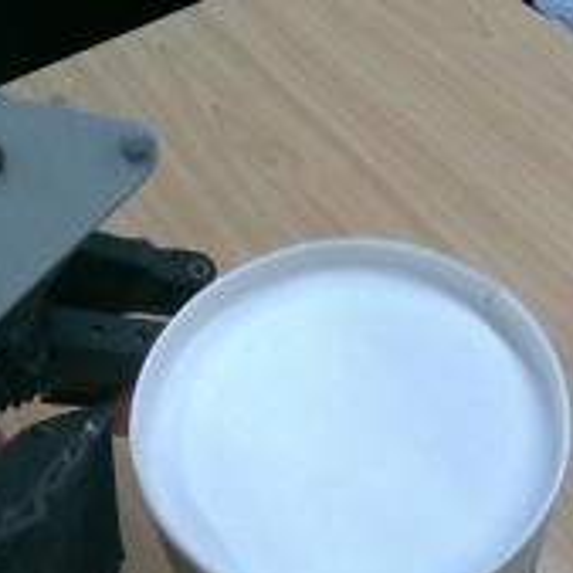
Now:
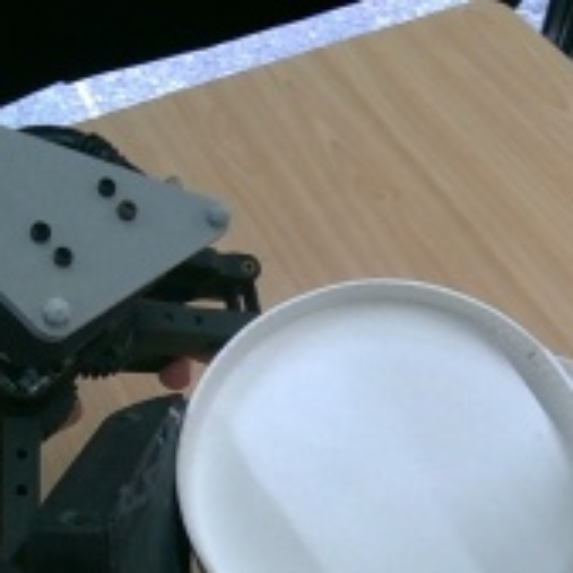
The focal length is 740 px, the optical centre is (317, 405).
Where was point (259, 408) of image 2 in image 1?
moved
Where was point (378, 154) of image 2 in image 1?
[268, 112]
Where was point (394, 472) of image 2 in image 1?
moved
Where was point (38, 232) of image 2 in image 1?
moved
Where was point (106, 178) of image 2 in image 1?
moved
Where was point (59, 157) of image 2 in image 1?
moved
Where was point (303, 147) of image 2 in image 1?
[180, 116]
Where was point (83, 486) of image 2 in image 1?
on the gripper
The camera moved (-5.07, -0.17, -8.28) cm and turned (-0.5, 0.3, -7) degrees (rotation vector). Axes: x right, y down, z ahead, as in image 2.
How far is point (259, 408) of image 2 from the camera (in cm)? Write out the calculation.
Same point in image 1: it moved, so can't triangulate
Depth ≈ 9.3 cm
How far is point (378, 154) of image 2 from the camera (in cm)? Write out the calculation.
Same point in image 1: (268, 112)
Lens distortion: small
With the camera's turn undone = (268, 112) rotated by (0.5, -0.3, 7) degrees = (301, 100)
Disparity in x = 301 - 378 = -77 px
Pixels from centre = 301 - 317 = -16 px
Depth = (focal length · move right - pixels from centre · move ahead) / disparity = (740 · (-5.07) - (-16) · (-8.28)) / (-77) = (-3751.8 - 132.48) / (-77) = -3884.28 / (-77) = 50.4 cm
